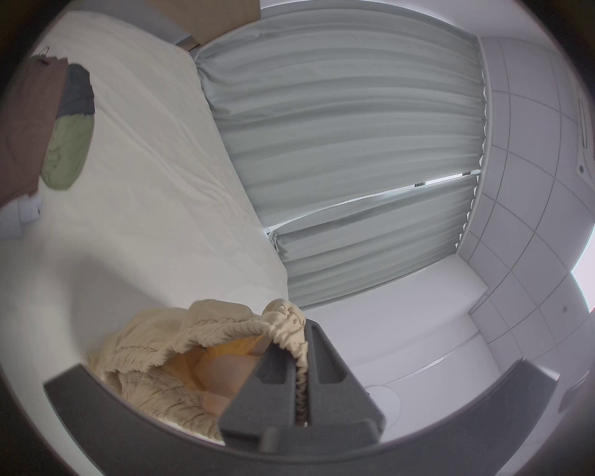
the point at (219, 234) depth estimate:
0.62m
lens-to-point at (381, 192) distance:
1.26m
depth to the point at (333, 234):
1.43m
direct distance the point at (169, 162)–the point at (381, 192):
1.43m
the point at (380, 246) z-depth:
1.61m
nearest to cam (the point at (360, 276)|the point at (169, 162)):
the point at (169, 162)
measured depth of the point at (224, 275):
0.57m
